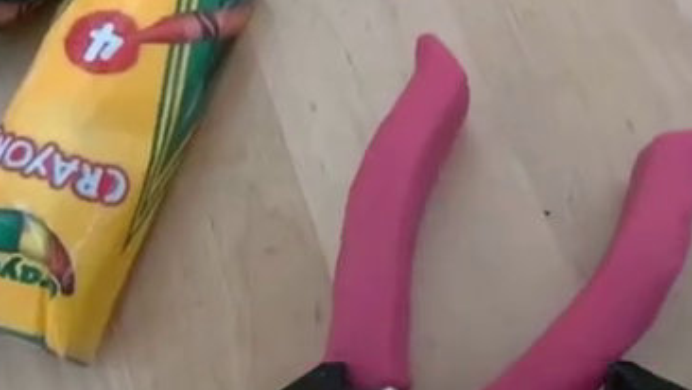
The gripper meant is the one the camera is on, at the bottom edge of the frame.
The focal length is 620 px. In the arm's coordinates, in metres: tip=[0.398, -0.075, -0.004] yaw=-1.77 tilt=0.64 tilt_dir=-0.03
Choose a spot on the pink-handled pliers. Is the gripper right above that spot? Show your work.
Pink-handled pliers: at (577, 354)
Spot straight below the gripper: (474, 387)
Error right in the image: about 0.015 m
Error up in the image: about 0.003 m
Image right, in the arm's axes = (cos(yaw), sin(yaw)) = (cos(-1.77), sin(-1.77)) = (-0.198, -0.980)
Image up, in the arm's axes = (-sin(yaw), cos(yaw)) = (0.980, -0.198)
Move = error right * image right + error up * image up = 0.015 * (-0.198, -0.980) + 0.003 * (0.980, -0.198) = (0.000, -0.015) m
Goal = tip + move = (0.398, -0.075) + (0.000, -0.015) = (0.398, -0.090) m
Distance to move = sqrt(0.000^2 + (-0.015)^2) = 0.015 m
Lined up (within 0.02 m)? 0.015 < 0.02, so yes
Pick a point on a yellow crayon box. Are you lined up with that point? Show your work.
Yellow crayon box: at (80, 163)
Spot straight below the gripper: (474, 387)
Error right in the image: about -0.070 m
Error up in the image: about 0.038 m
Image right, in the arm's axes = (cos(yaw), sin(yaw)) = (cos(-1.77), sin(-1.77)) = (-0.198, -0.980)
Image up, in the arm's axes = (-sin(yaw), cos(yaw)) = (0.980, -0.198)
Move = error right * image right + error up * image up = -0.070 * (-0.198, -0.980) + 0.038 * (0.980, -0.198) = (0.051, 0.061) m
Goal = tip + move = (0.398, -0.075) + (0.051, 0.061) = (0.449, -0.014) m
Distance to move = sqrt(0.051^2 + 0.061^2) = 0.080 m
Lined up (within 0.02 m)? 0.080 >= 0.02, so no
